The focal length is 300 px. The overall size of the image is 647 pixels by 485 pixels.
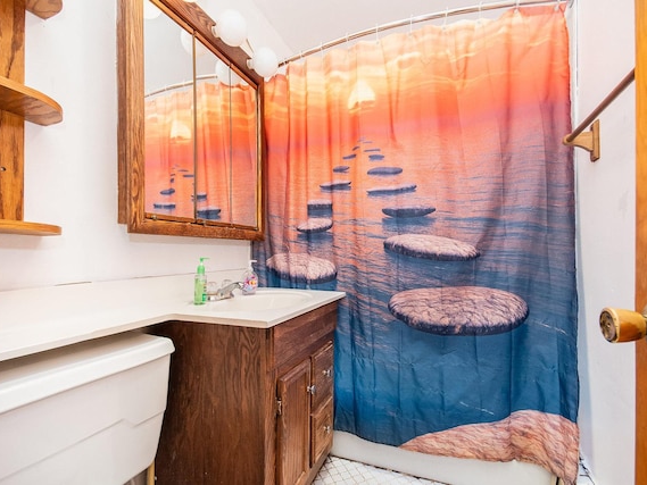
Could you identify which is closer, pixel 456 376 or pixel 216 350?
pixel 216 350

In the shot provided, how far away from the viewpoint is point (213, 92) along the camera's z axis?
4.78ft

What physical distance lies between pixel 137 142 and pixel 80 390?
2.56ft

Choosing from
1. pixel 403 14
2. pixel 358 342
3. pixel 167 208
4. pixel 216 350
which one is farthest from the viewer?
pixel 403 14

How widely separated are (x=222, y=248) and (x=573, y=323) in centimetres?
166

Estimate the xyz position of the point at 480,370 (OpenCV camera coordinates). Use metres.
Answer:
(0.72, 0.58, 1.33)

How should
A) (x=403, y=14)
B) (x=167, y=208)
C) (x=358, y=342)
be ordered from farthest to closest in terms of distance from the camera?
(x=403, y=14), (x=358, y=342), (x=167, y=208)

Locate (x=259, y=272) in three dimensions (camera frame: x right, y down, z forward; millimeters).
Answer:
(-370, 172, 1743)

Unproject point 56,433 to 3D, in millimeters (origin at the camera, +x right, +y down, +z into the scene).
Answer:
(-596, 427, 675)

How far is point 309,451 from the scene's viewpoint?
1.25m

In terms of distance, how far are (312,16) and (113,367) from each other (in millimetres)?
2085

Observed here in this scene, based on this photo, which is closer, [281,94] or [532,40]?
[532,40]

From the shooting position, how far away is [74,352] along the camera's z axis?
789 mm

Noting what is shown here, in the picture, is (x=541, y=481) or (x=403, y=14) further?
(x=403, y=14)

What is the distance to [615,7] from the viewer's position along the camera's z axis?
3.50 ft

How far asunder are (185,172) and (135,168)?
27cm

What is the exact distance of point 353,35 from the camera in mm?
1518

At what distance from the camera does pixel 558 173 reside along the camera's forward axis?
125 cm

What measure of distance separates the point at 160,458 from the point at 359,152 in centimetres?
153

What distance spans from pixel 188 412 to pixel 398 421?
97cm

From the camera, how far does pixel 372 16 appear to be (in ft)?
6.00

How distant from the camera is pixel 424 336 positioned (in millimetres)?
1396

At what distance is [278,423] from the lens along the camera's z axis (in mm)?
1021
